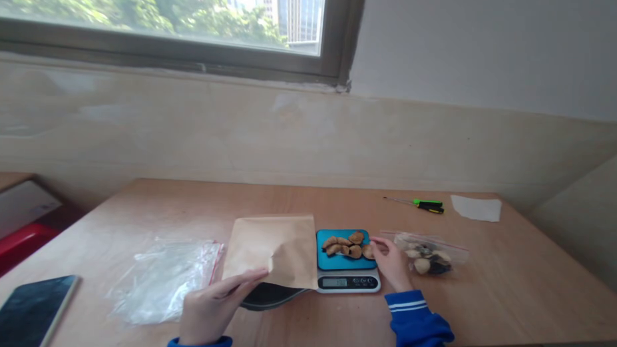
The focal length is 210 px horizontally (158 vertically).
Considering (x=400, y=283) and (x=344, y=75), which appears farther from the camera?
(x=344, y=75)

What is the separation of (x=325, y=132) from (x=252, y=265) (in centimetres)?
43.1

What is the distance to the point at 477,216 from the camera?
0.581m

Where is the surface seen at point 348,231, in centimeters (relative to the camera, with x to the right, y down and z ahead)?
(9.8, 18.8, 49.5)

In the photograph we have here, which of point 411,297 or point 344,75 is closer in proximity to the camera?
point 411,297

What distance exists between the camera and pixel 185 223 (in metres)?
0.552

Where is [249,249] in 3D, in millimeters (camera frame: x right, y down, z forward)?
(-106, 186, 389)

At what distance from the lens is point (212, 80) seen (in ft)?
1.677

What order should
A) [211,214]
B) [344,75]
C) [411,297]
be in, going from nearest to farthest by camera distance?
[411,297]
[344,75]
[211,214]

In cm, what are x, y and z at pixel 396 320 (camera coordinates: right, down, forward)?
(13.3, 30.1, 28.5)

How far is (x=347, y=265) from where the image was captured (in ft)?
1.366

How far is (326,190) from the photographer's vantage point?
696 millimetres

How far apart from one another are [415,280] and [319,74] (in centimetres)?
62.8

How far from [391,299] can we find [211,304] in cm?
26.0

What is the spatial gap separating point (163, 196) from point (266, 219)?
14.02 inches

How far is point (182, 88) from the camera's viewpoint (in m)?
0.523

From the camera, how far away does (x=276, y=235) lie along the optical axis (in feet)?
1.348

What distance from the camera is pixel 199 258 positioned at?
443 mm

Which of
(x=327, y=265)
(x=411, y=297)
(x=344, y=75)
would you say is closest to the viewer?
(x=411, y=297)

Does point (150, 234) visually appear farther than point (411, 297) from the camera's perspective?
Yes

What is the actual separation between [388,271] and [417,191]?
43.2 centimetres

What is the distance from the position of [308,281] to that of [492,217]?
621 millimetres

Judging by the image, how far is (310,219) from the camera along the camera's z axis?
0.497 metres
